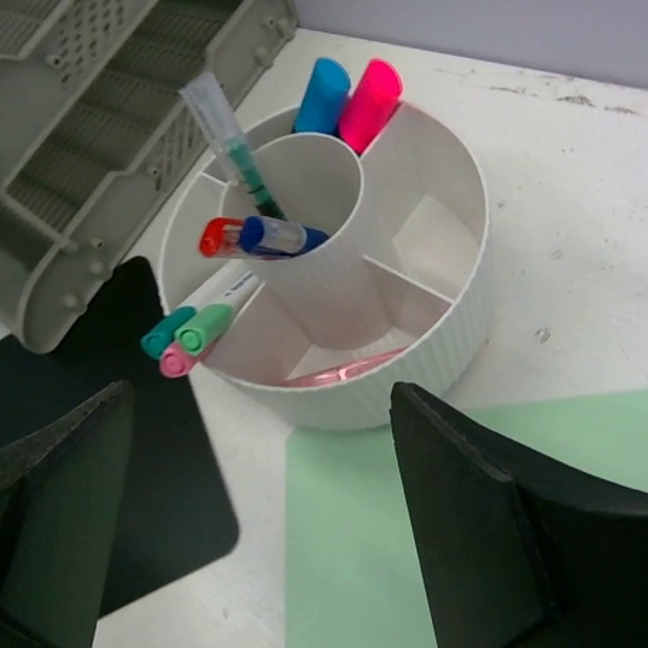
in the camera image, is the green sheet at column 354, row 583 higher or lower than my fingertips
Lower
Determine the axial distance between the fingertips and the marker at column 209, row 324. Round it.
~6 centimetres
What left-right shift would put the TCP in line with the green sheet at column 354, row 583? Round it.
4 centimetres right
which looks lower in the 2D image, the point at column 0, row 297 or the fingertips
The fingertips
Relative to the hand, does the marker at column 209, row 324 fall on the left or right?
Left
